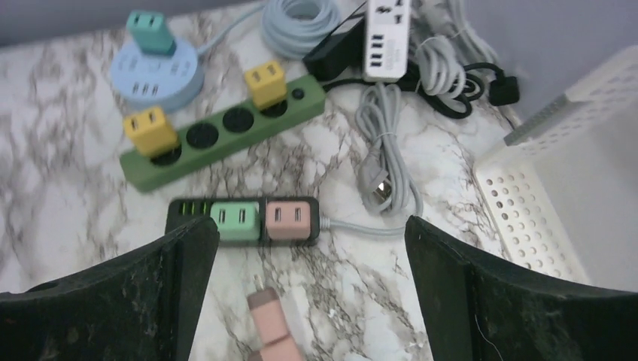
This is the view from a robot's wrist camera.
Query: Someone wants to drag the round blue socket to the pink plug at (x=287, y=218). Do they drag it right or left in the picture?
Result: Right
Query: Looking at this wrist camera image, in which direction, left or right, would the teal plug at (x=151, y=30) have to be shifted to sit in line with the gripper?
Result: Right
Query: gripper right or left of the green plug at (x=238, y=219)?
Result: Right
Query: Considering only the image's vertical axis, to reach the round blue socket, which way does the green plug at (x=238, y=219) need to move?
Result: Up
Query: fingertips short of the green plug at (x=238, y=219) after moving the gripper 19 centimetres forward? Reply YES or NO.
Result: NO
